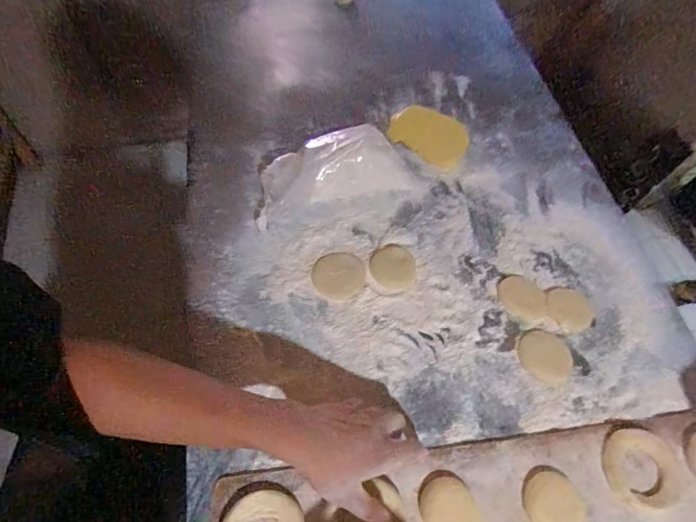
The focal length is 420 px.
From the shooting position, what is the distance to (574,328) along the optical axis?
545 mm

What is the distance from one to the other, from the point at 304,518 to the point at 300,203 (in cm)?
37.3

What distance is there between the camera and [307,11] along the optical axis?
0.923 m

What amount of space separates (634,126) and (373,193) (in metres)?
1.365

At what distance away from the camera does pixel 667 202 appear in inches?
70.28

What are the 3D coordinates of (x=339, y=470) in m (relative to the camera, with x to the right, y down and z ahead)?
(-0.008, 0.180, 0.355)

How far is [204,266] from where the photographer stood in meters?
0.534

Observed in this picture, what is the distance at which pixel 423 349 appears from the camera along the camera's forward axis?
0.515 m

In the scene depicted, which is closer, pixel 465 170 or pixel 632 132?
pixel 465 170

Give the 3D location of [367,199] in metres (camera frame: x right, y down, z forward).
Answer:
(0.027, -0.088, 0.609)

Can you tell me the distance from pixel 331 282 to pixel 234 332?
0.136 meters

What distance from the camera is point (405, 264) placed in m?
0.564

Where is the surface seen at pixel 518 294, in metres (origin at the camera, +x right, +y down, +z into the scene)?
(0.226, 0.045, 0.565)

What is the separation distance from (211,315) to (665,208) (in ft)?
6.518

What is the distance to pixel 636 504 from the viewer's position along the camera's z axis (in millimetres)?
438

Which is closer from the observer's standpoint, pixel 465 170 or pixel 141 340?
pixel 141 340

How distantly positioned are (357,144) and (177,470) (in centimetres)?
44.4

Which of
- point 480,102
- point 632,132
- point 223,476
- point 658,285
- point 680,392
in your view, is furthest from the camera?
point 632,132

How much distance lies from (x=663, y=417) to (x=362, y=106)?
1.887 ft

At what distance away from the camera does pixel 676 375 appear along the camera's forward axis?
51.6cm

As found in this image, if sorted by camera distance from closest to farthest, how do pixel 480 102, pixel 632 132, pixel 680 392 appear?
pixel 680 392, pixel 480 102, pixel 632 132

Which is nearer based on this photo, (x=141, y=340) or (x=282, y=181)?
(x=141, y=340)

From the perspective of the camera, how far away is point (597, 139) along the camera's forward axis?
1575 mm
